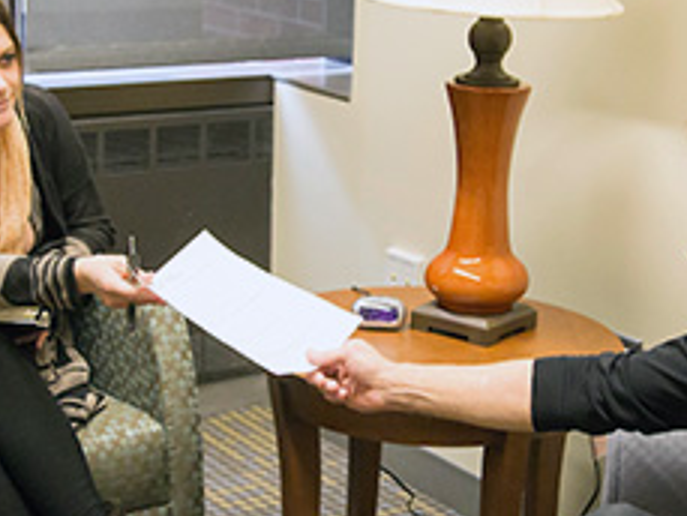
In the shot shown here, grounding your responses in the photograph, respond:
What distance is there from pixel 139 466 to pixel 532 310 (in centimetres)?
67

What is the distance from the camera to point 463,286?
2.48m

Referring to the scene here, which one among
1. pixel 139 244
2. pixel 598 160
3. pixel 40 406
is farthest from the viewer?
pixel 139 244

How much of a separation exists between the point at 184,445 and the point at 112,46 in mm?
1162

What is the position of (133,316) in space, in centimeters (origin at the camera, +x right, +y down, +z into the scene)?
(-32, 9, 247)

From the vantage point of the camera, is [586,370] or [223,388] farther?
[223,388]

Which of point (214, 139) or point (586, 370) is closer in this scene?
point (586, 370)

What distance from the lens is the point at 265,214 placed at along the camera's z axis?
142 inches

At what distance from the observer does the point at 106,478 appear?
2.37 m

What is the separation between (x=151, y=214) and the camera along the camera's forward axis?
341cm

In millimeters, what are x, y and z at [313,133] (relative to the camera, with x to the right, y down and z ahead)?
(-64, -267, 3462)

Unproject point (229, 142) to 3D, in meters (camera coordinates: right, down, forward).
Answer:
(-0.25, -0.25, 3.51)

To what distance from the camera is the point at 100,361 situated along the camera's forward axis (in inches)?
102

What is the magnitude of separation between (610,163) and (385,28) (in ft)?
2.14

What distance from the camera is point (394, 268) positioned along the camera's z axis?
3270 mm

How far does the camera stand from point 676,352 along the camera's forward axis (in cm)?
186

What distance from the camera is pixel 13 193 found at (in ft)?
7.93

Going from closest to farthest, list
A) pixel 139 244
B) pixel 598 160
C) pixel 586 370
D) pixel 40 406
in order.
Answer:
pixel 586 370
pixel 40 406
pixel 598 160
pixel 139 244

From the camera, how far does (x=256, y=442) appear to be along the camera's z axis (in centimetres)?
348

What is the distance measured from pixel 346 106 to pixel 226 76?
29 cm

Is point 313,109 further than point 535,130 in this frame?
Yes

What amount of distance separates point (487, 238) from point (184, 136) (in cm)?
111

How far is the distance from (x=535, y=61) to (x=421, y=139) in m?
0.37
